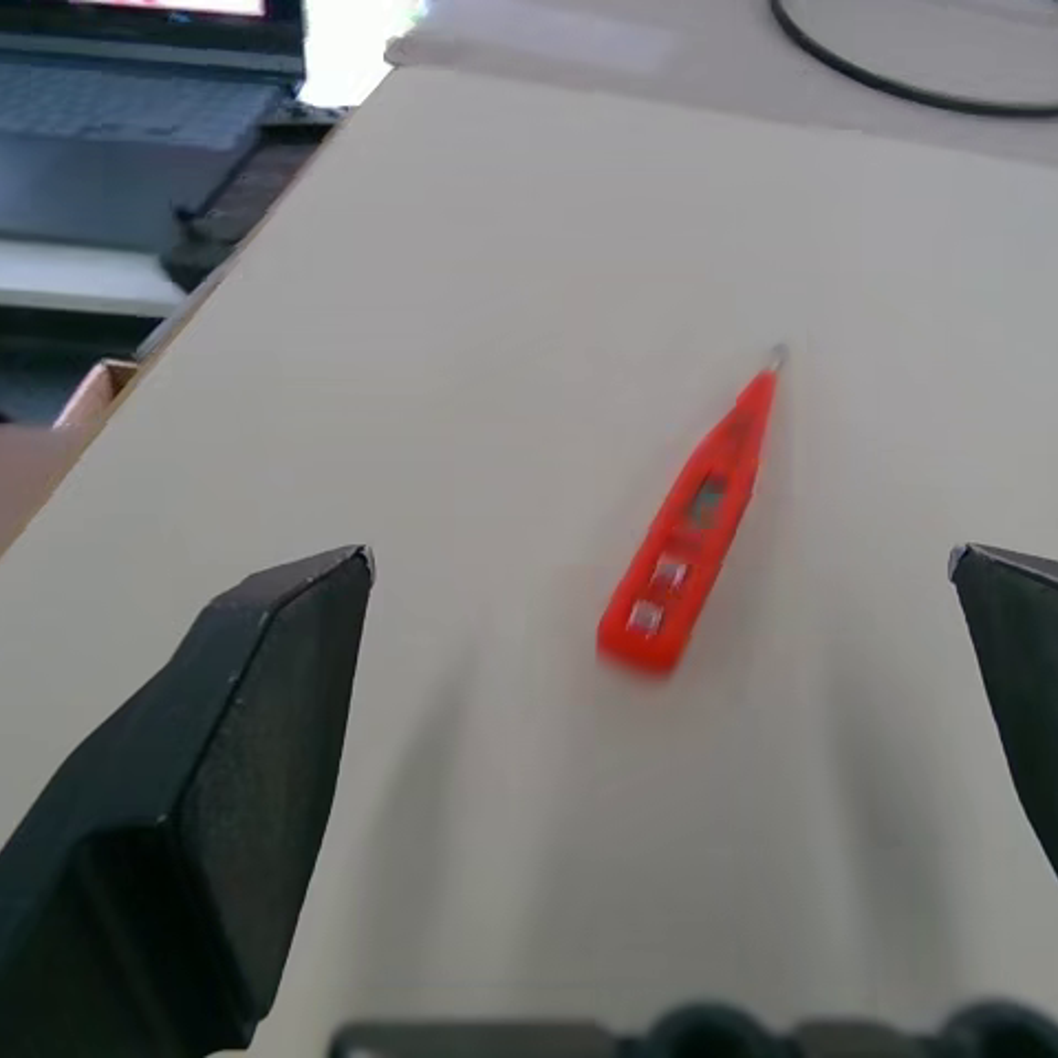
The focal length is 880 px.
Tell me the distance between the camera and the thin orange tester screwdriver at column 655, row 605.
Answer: about 170 mm
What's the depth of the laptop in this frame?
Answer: about 569 mm
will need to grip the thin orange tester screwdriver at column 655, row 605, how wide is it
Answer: about 16 mm
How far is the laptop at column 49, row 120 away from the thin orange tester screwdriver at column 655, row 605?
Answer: about 615 mm
